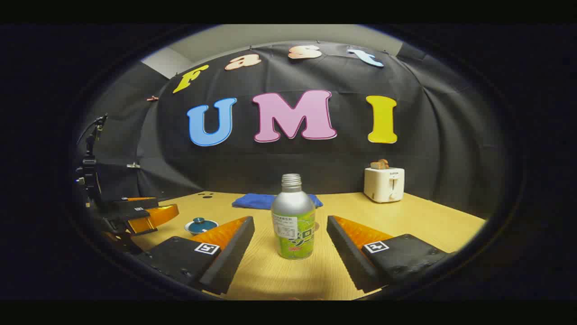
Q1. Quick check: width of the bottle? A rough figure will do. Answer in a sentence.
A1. To fit around the bottle, the fingers should spread 6 cm.

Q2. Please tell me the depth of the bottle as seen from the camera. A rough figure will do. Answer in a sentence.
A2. Looking through the camera, the bottle is about 18 cm away.

